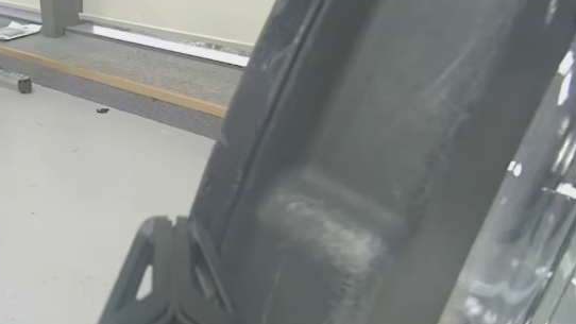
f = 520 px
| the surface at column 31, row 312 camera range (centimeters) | 82.2 |
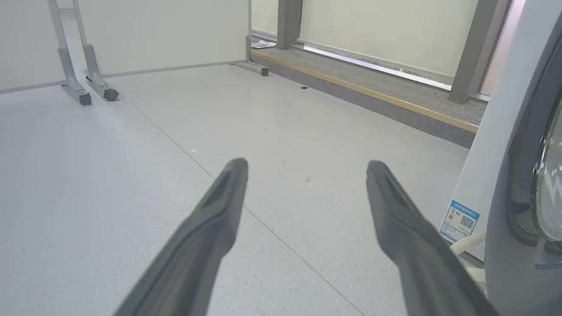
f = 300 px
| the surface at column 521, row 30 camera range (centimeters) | 47.4 |
